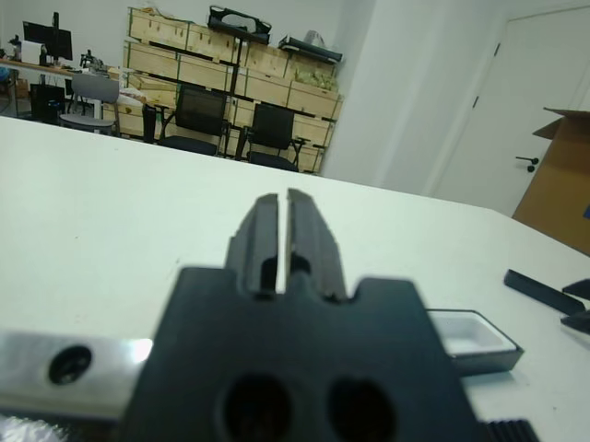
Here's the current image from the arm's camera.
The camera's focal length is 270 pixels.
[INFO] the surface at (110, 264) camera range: 8.9 in.
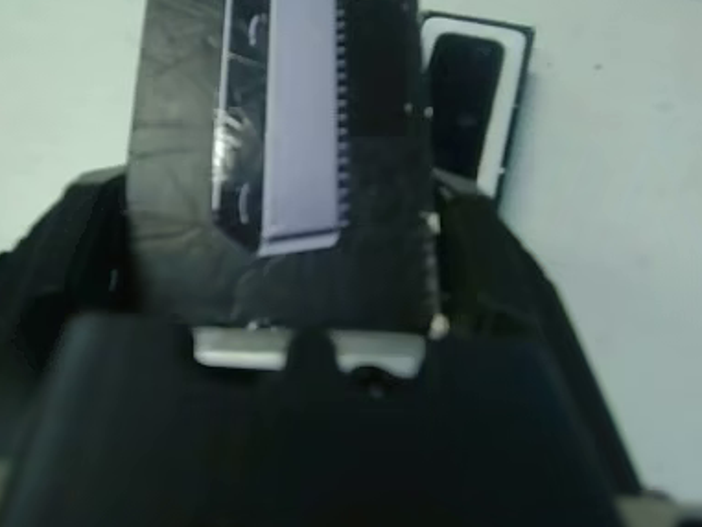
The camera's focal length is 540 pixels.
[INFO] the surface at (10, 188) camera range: 9.1 in.
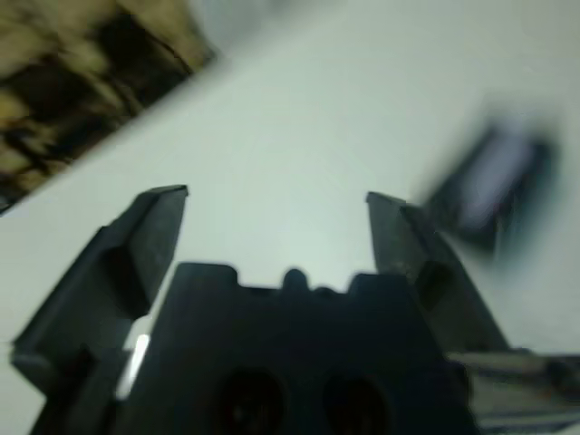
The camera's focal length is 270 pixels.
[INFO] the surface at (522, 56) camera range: 8.2 in.
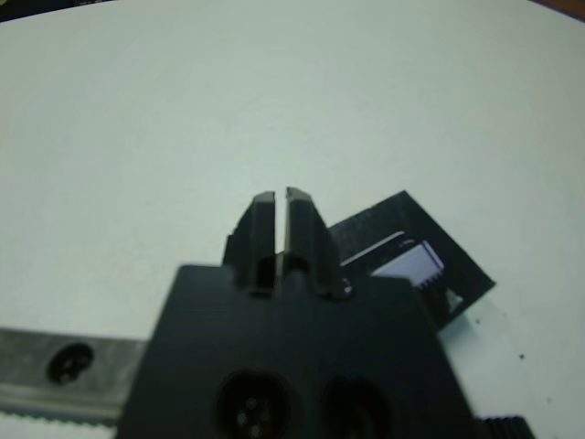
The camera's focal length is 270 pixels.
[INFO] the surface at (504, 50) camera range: 10.8 in.
